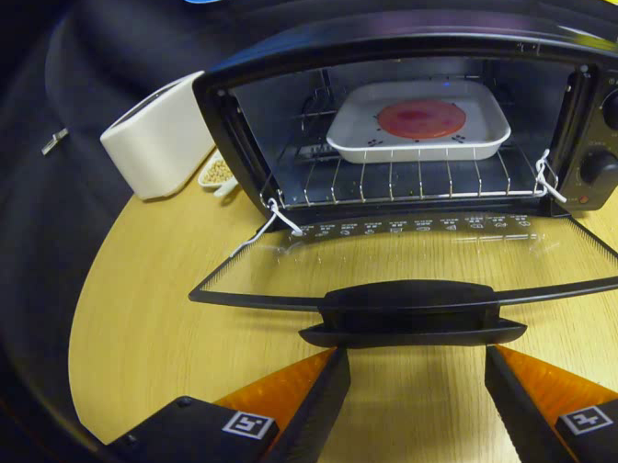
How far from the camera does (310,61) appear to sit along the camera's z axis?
16.2 cm

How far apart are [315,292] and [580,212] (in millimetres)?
277

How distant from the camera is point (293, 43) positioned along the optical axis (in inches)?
6.91

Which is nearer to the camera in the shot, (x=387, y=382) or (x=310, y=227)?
(x=387, y=382)

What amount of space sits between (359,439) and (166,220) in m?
0.42

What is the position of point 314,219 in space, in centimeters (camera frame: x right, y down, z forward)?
(0.5, -1.3, 28.5)

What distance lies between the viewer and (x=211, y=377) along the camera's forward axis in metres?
0.24

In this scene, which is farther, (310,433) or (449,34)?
(449,34)

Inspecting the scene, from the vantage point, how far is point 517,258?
8.25 inches

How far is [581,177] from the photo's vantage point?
16.5cm

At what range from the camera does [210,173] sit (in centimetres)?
45.7

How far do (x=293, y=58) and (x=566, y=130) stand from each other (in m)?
0.20

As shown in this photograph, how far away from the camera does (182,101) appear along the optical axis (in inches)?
17.15

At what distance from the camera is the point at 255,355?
0.789ft

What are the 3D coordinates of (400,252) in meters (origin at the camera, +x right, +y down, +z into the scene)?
(0.081, 0.021, 0.259)

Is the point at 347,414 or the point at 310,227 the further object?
the point at 310,227

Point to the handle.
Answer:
(412, 315)

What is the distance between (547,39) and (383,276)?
0.794 feet
